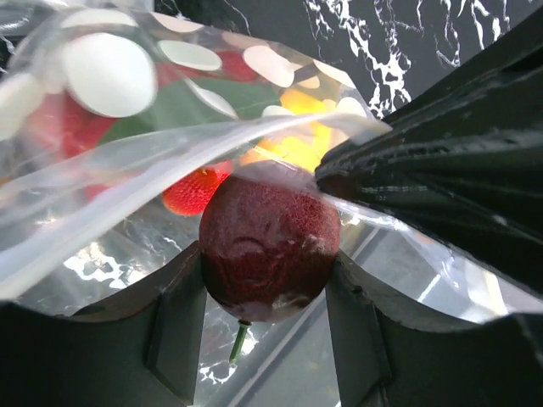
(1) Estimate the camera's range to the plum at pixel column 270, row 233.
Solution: 106 millimetres
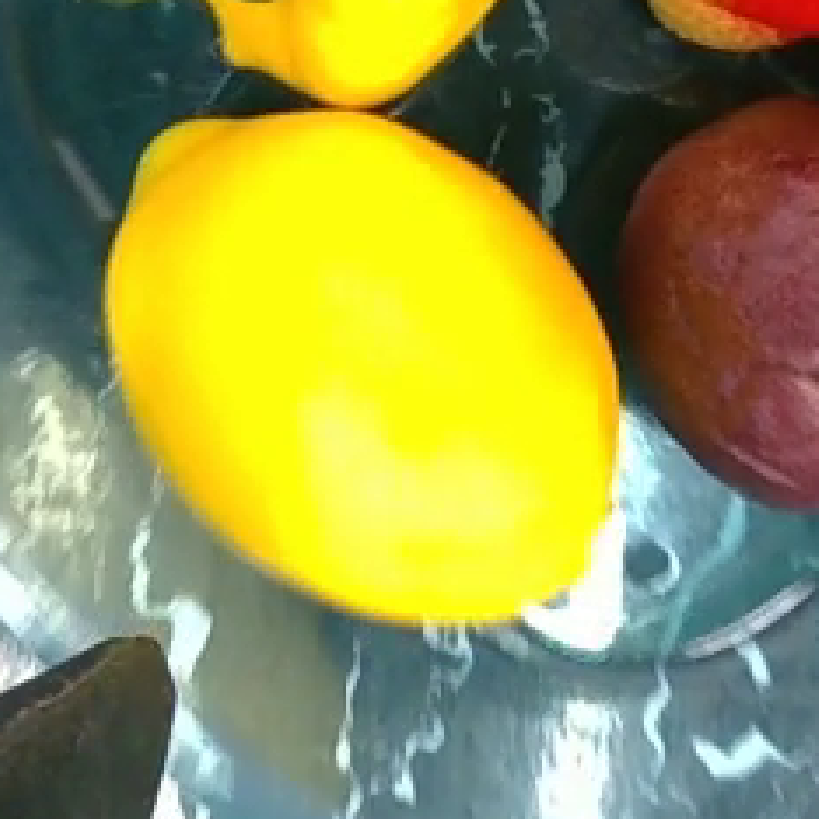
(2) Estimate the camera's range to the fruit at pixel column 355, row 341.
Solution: 178 millimetres
